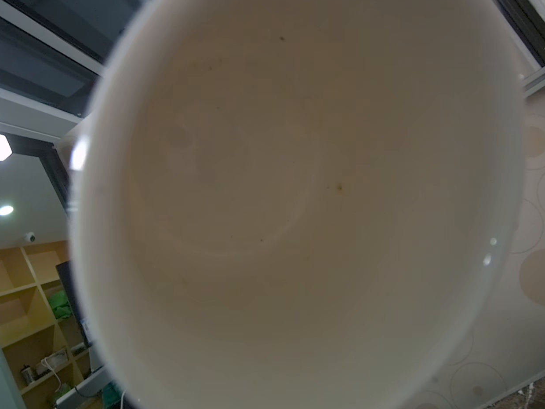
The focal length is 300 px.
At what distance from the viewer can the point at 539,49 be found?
0.558m

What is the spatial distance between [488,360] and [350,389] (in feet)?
2.356

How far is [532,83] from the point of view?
0.562 m

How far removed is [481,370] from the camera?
23.72 inches

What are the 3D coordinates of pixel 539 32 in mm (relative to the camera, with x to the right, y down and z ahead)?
(510, -306, 554)

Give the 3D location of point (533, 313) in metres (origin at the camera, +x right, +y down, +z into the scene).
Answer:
(0.511, 0.198, 0.589)

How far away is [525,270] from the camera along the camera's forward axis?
59.0cm

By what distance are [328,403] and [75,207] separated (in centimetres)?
6.2

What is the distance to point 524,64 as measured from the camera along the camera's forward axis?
58.1 centimetres

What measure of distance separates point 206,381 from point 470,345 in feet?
2.355

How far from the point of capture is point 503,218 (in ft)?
0.218

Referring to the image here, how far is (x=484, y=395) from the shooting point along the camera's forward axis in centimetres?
60.1

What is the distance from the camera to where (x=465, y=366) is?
23.90 inches

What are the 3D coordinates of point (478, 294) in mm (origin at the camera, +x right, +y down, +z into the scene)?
(46, 18, 67)

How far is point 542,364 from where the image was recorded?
0.586 meters
